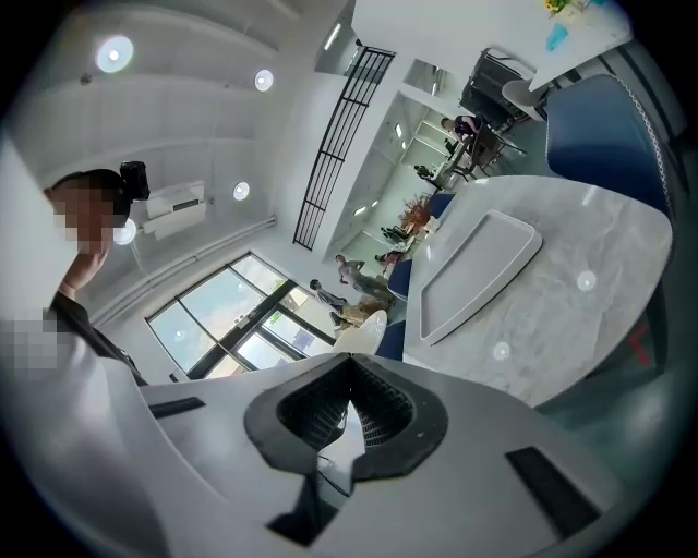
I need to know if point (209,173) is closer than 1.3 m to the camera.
No
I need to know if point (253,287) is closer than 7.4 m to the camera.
Yes
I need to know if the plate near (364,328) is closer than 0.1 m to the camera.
No
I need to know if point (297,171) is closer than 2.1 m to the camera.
No
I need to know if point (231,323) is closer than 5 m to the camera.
Yes
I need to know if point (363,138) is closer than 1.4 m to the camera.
No
